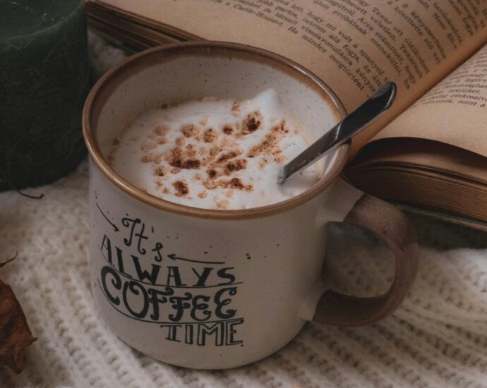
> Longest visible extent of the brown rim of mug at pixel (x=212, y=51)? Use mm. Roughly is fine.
92 mm
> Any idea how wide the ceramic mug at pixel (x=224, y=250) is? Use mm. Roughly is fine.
98 mm
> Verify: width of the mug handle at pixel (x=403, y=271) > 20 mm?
yes
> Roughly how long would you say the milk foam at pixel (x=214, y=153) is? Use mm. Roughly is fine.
74 mm
